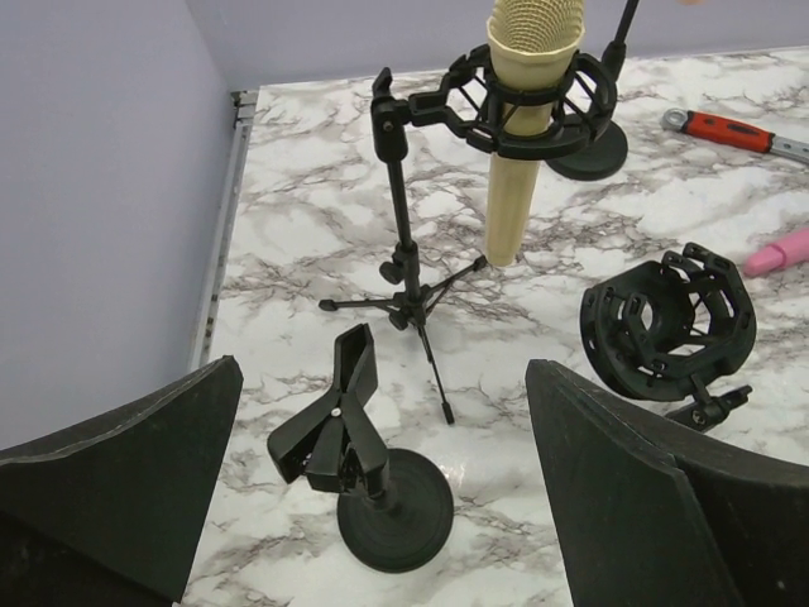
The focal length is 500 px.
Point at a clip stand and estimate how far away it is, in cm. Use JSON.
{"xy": [638, 315], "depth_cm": 28.8}
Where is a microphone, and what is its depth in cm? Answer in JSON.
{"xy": [535, 34], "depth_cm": 24.0}
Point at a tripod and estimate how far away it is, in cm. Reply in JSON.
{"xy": [408, 309], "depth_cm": 49.2}
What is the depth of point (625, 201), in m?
0.610
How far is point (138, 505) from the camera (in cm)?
9.2
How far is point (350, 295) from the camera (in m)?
0.578
